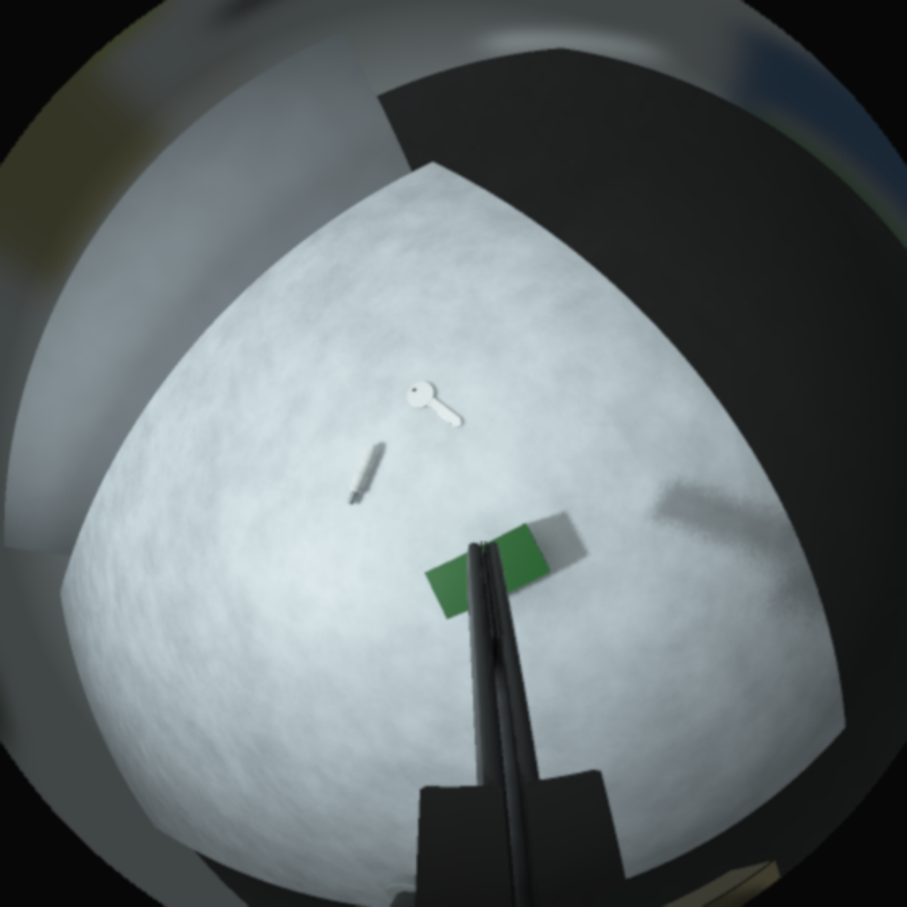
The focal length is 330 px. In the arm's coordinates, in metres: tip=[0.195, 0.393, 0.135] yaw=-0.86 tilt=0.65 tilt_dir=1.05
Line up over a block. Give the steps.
Block: pixel (515, 562)
Where the gripper would land if lowered straight down: (504, 551)
Offset right in the picture ≈ 0.007 m
Offset up in the picture ≈ -0.007 m
Picture right, in the arm's axes = (cos(yaw), sin(yaw)) = (cos(-0.86), sin(-0.86)) = (0.652, -0.758)
Picture up, in the arm's axes = (-sin(yaw), cos(yaw)) = (0.758, 0.652)
Move = offset right · picture right + offset up · picture up = 0.007 · (0.652, -0.758) + (-0.007) · (0.758, 0.652) = (-0.001, -0.010) m
Goal = tip + move = (0.195, 0.393) + (-0.001, -0.010) = (0.194, 0.383) m
Length of the move = √((-0.001)² + (-0.010)²) = 0.010 m
Lined up before the move (within 0.02 m)? 0.010 < 0.02, so yes
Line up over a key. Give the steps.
Key: pixel (428, 399)
Where the gripper would land if lowered straight down: (504, 551)
Offset right in the picture ≈ -0.057 m
Offset up in the picture ≈ 0.112 m
Picture right, in the arm's axes = (cos(yaw), sin(yaw)) = (cos(-0.86), sin(-0.86)) = (0.652, -0.758)
Picture up, in the arm's axes = (-sin(yaw), cos(yaw)) = (0.758, 0.652)
Move = offset right · picture right + offset up · picture up = -0.057 · (0.652, -0.758) + 0.112 · (0.758, 0.652) = (0.048, 0.116) m
Goal = tip + move = (0.195, 0.393) + (0.048, 0.116) = (0.243, 0.509) m
Length of the move = √(0.048² + 0.116²) = 0.126 m
Lined up before the move (within 0.02 m)? 0.126 ≥ 0.02, so no
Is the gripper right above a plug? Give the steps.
Plug: pixel (363, 472)
Where the gripper would land if lowered straight down: (504, 551)
Offset right in the picture ≈ -0.106 m
Offset up in the picture ≈ 0.056 m
Picture right, in the arm's axes = (cos(yaw), sin(yaw)) = (cos(-0.86), sin(-0.86)) = (0.652, -0.758)
Picture up, in the arm's axes = (-sin(yaw), cos(yaw)) = (0.758, 0.652)
Move = offset right · picture right + offset up · picture up = -0.106 · (0.652, -0.758) + 0.056 · (0.758, 0.652) = (-0.027, 0.117) m
Goal = tip + move = (0.195, 0.393) + (-0.027, 0.117) = (0.168, 0.510) m
Length of the move = √((-0.027)² + 0.117²) = 0.120 m
Lined up (within 0.02 m)? 0.120 ≥ 0.02, so no
